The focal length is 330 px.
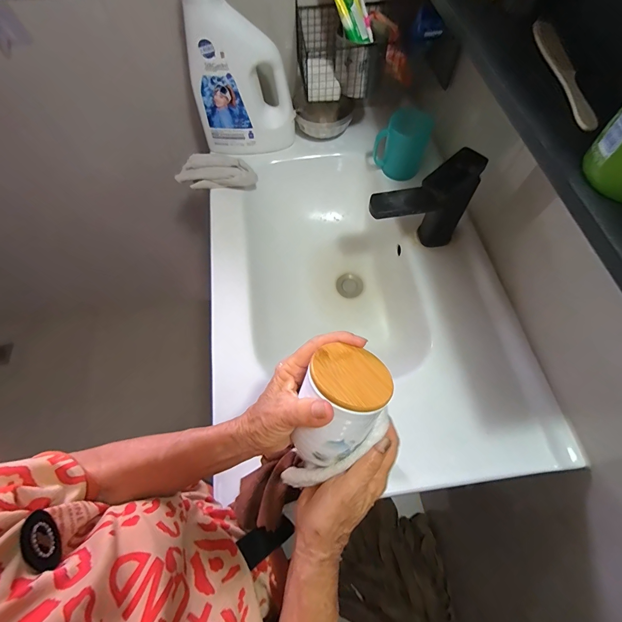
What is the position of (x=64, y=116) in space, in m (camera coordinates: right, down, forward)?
(-0.683, -0.538, 0.920)

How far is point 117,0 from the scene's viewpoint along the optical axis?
0.631 m

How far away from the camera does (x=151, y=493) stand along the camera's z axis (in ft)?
1.035

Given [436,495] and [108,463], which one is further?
[436,495]

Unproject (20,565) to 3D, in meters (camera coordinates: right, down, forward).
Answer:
(-0.175, 0.153, 0.200)

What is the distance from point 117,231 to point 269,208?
0.976 metres

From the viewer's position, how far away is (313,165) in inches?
27.97

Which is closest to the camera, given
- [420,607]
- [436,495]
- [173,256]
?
[420,607]

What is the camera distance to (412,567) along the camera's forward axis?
0.934 metres

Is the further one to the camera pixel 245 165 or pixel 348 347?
pixel 245 165

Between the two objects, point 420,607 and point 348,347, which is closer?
point 348,347

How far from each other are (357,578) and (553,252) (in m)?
1.015

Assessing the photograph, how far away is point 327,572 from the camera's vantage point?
26.9 centimetres

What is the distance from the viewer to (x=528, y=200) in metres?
0.541

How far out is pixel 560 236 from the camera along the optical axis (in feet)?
1.610

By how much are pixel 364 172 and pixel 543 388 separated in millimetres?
529

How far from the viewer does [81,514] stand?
10.22 inches

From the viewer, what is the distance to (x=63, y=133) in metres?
0.982

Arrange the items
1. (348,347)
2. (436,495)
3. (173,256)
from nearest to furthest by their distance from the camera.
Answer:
(348,347), (436,495), (173,256)

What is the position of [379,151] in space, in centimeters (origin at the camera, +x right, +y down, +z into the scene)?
(13.6, -31.5, 65.8)

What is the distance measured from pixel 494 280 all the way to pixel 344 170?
381 millimetres

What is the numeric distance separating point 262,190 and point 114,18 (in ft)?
1.394

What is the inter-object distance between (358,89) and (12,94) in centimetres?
88.0
